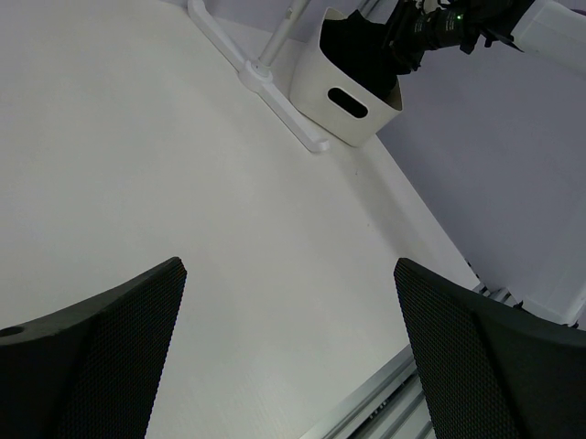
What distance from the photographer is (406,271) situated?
0.135 m

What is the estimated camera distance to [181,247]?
15.06 inches

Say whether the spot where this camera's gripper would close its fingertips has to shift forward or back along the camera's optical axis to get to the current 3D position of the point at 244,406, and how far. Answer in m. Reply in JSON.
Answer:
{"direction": "forward", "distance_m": 0.180}

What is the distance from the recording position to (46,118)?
0.375 metres

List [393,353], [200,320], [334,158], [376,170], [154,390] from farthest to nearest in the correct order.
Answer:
[376,170]
[334,158]
[393,353]
[200,320]
[154,390]

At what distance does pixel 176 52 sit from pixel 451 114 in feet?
1.932

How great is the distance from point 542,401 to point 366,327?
0.428m

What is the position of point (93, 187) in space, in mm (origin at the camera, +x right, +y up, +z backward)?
(-206, 37, -363)

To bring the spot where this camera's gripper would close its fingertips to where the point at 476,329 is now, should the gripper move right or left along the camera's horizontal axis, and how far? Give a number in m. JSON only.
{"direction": "right", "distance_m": 0.045}

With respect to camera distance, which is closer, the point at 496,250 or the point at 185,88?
the point at 185,88

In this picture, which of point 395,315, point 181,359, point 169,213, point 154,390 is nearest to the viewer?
point 154,390

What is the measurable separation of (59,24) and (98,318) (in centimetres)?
53.4

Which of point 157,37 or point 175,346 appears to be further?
point 157,37

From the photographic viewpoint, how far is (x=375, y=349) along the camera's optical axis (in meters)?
0.460

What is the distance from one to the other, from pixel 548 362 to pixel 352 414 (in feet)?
1.239

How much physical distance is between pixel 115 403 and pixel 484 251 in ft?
2.781

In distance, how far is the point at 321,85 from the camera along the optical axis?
62.9 centimetres

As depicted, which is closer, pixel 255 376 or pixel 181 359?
pixel 181 359

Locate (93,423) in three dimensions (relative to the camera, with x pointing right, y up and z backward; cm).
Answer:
(-4.7, -4.7, -8.2)

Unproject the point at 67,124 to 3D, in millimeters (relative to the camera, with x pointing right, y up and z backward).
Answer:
(-247, 107, -385)

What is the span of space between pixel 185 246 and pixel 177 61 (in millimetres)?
334

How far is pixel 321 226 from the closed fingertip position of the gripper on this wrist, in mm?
389

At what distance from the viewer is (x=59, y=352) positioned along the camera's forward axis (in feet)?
0.229

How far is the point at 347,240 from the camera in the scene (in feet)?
1.811

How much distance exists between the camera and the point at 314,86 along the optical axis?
2.087 feet

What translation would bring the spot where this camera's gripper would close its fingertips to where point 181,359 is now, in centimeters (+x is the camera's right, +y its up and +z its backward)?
(-10.0, -10.5, -17.2)

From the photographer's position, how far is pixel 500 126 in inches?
28.93
